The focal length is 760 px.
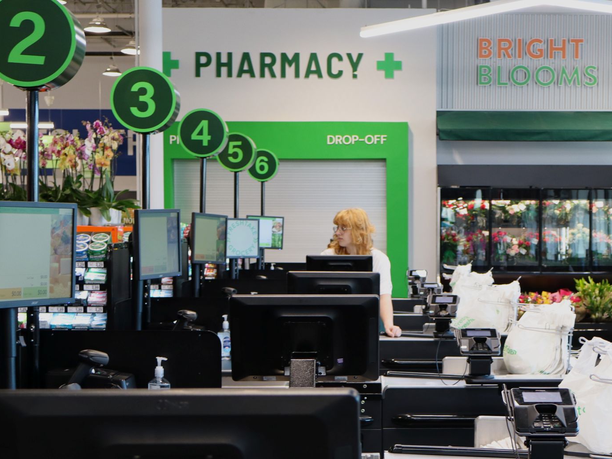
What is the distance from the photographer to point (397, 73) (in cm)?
1077

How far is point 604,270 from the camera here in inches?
401

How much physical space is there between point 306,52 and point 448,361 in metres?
7.52

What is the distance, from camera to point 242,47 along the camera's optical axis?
10.8 m

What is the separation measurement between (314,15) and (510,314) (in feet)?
23.6

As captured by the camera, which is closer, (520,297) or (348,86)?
(520,297)

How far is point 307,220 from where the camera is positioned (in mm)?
10947

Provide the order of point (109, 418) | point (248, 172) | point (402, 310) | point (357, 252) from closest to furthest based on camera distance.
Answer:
point (109, 418) < point (357, 252) < point (402, 310) < point (248, 172)

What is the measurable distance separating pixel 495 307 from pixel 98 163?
2.71 metres

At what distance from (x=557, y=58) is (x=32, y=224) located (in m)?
9.96

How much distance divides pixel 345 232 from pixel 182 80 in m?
6.62

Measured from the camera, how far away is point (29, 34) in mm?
2496

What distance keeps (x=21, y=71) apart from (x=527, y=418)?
188cm

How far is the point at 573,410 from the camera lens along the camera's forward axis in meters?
2.05

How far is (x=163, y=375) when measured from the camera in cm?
243

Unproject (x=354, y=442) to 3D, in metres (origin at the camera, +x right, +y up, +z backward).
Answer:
(0.07, -0.29, -1.03)

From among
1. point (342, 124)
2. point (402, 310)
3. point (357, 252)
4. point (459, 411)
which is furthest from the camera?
point (342, 124)

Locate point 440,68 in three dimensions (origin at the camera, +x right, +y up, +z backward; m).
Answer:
(1.93, 2.32, -10.94)

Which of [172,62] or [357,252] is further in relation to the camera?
[172,62]

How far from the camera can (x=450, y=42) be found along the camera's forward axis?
10923 millimetres

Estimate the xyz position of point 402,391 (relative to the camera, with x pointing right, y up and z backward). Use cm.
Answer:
(45, -75, -355)

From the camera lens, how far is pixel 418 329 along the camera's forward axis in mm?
6035
